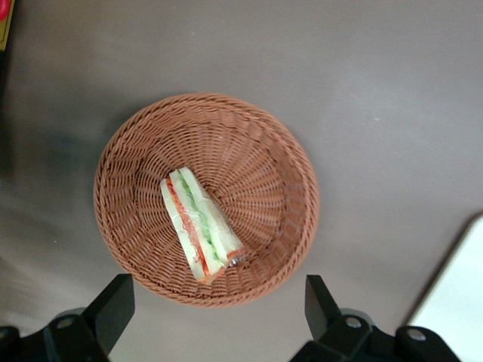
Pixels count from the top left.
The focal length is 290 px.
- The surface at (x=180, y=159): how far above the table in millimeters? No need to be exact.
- 16mm.
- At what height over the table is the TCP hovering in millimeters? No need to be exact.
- 265mm.
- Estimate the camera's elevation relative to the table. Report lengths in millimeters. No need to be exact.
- 408mm.
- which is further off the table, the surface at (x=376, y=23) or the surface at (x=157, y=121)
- The surface at (x=157, y=121).
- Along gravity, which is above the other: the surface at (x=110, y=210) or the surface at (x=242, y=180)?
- The surface at (x=110, y=210).
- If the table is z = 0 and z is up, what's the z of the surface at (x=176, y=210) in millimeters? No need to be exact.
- 70mm.
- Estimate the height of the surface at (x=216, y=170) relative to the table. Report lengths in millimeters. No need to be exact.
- 16mm.
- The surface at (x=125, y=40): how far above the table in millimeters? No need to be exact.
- 0mm.
